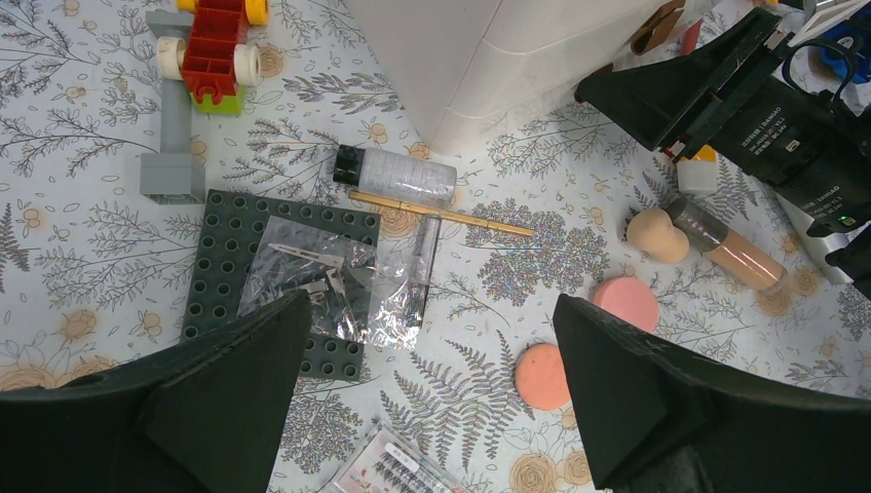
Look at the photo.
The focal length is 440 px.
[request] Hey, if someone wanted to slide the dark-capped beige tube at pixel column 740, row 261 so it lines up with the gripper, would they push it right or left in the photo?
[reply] left
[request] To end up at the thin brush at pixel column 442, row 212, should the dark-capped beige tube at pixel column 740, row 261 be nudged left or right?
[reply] left
